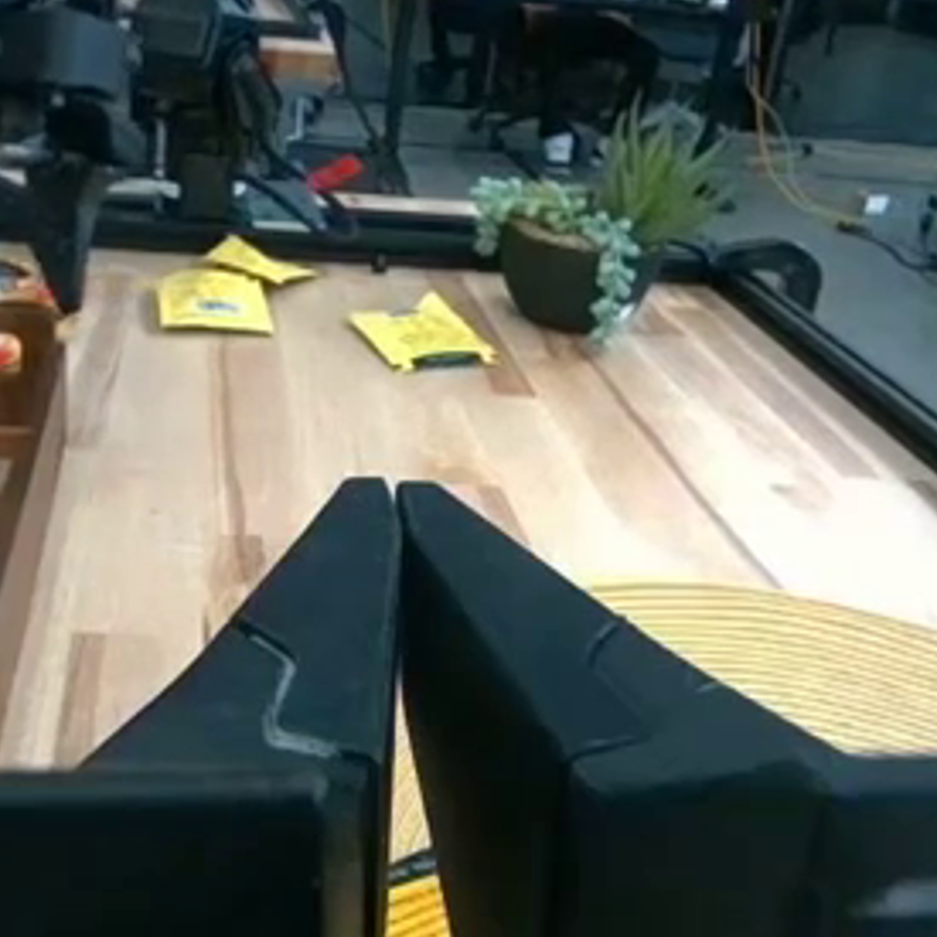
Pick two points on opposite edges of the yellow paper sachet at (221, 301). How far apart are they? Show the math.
Physical span ≈ 6.2 cm
Endpoints: (158, 301), (264, 301)
Apparent span = 264 - 158 = 106 px
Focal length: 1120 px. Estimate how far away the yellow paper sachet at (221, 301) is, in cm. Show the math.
Distance = focal length · physical span / apparent span = 1120 · 6.2 / 106 = 65.5 cm
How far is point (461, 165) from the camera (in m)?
4.296
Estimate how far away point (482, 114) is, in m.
4.584
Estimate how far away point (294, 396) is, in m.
0.562
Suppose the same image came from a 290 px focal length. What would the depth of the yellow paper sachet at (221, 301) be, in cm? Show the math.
Distance = focal length · physical span / apparent span = 290 · 6.2 / 106 = 17.0 cm
